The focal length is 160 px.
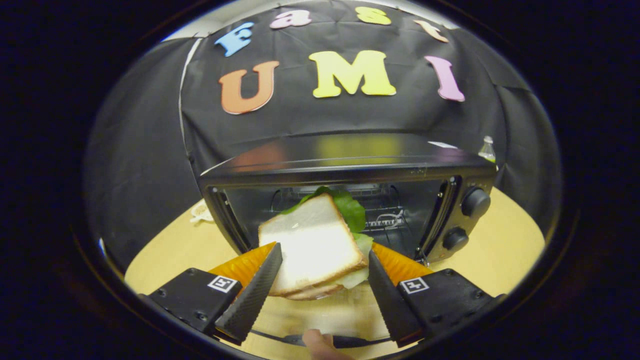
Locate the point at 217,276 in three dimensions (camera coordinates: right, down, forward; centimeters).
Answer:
(-6.5, 6.5, 6.3)

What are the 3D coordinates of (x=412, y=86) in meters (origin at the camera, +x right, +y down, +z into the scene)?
(0.342, -0.429, 0.444)

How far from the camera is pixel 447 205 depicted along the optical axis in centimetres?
12.3

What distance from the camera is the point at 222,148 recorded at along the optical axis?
1.990 feet

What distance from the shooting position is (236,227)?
17.7cm

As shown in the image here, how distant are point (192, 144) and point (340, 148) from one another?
0.845 m

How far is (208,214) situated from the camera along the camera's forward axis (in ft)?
1.147

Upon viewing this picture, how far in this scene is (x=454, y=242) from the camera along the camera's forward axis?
12.6cm

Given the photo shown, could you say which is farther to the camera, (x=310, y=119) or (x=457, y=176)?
(x=310, y=119)

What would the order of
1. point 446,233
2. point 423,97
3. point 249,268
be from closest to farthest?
1. point 249,268
2. point 446,233
3. point 423,97

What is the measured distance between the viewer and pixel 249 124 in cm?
57.2

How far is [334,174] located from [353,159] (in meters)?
0.027

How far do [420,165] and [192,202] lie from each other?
0.954 metres

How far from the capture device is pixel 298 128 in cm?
56.7

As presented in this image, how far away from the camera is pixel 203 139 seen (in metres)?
0.594

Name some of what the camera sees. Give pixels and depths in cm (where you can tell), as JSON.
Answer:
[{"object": "person", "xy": [318, 344]}, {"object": "light wooden counter", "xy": [505, 240]}, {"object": "black glossy toaster oven", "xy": [350, 162], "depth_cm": 12.4}, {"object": "small clear bottle", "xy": [487, 149]}]

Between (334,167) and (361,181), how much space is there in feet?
0.076

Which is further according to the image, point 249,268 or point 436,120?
point 436,120
